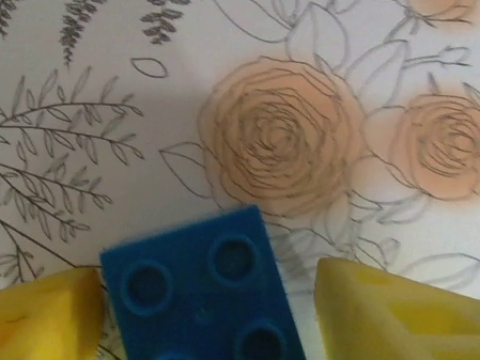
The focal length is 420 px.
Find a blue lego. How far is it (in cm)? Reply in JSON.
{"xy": [196, 300], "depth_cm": 7.9}
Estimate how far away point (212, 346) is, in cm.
7.8
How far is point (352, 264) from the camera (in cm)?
8.6
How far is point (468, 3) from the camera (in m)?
0.106
